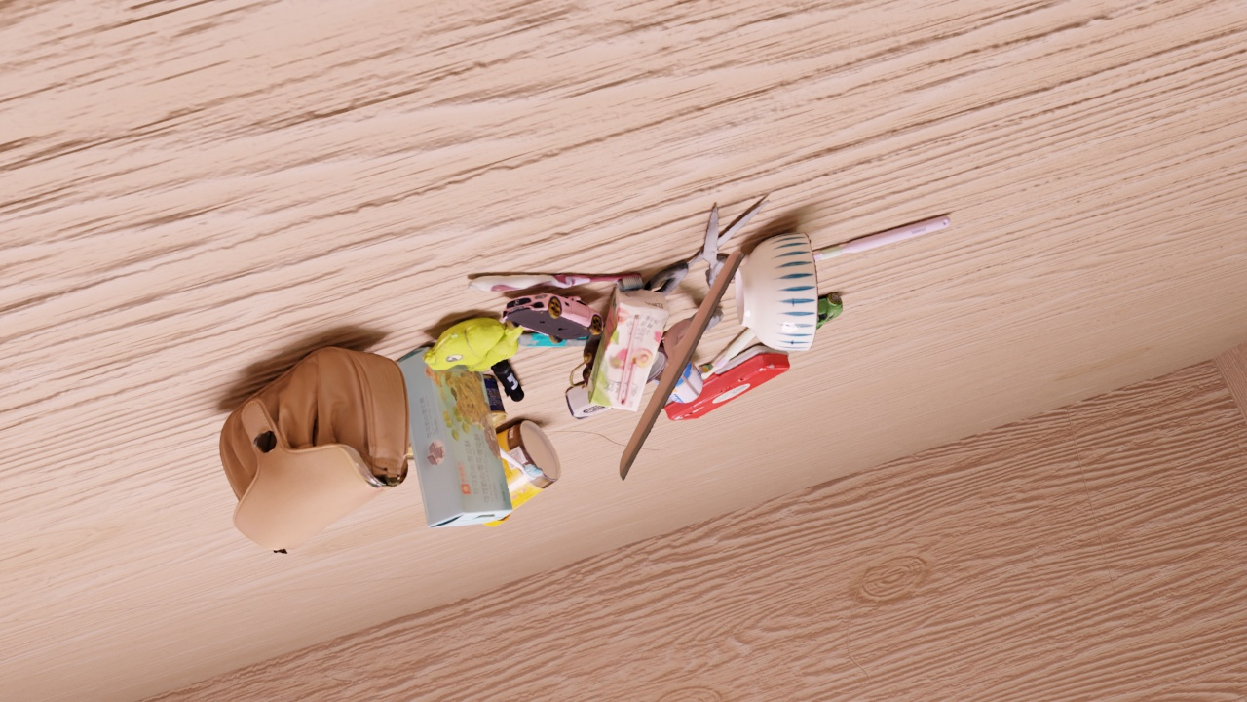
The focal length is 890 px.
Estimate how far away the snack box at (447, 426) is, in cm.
88.4
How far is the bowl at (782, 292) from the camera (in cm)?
87.6
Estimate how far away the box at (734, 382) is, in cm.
129.3
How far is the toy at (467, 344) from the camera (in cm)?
86.4
